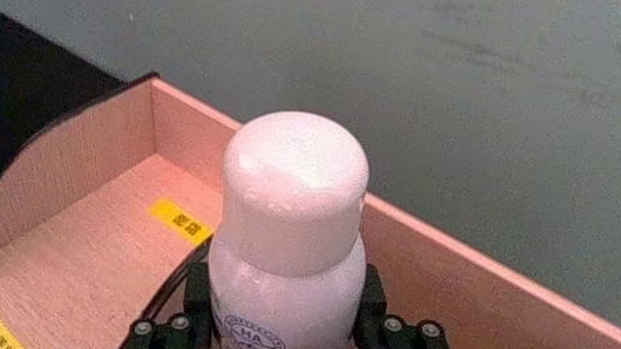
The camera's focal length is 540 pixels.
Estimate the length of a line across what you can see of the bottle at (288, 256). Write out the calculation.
True size ≈ 3.8 cm
Edge pixels: (210, 254), (364, 259)
Apparent size = sqrt((364 - 210)^2 + (259 - 254)^2) = 154 px
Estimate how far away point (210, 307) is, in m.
0.145
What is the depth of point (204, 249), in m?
0.220
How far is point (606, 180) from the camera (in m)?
0.294
